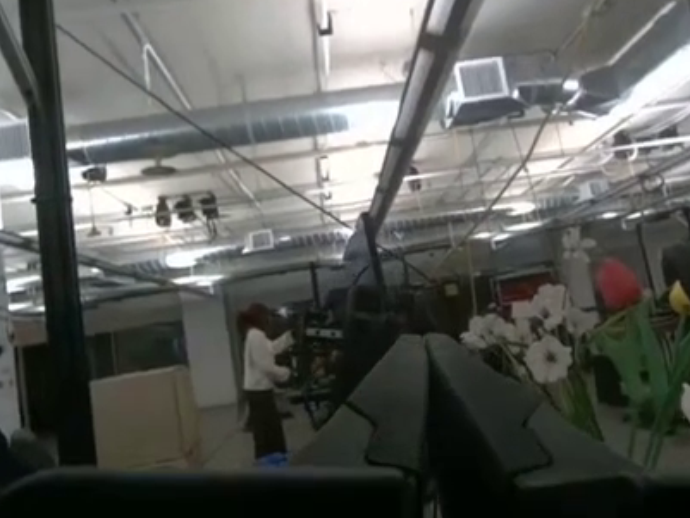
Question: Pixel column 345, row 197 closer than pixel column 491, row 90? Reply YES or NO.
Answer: NO

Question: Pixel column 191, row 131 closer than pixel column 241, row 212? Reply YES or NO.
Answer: YES

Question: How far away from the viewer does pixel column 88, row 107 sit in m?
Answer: 3.77 m

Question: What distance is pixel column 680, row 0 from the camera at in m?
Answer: 3.63 m

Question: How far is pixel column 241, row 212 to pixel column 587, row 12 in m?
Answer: 3.25 m

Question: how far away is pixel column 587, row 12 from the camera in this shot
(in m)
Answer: 3.66 m

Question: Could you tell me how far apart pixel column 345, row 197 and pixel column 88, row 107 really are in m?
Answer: 2.26 m

